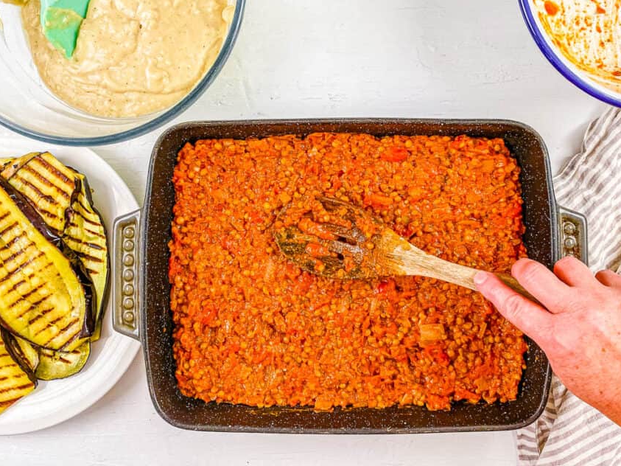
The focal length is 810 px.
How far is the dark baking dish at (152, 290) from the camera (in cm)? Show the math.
Opposite edges: (112, 261), (587, 261)
True span ≈ 39.1 cm
Apparent span = 587 - 112 = 475 px
Distance = focal length * true span / apparent span = 810 * 39.1 / 475 = 66.7 cm
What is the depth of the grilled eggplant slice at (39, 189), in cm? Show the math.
Opposite edges: (4, 166), (64, 229)
True span ≈ 7.1 cm
Apparent span = sqrt((64 - 4)^2 + (229 - 166)^2) = 87 px
Distance = focal length * true span / apparent span = 810 * 7.1 / 87 = 66.1 cm
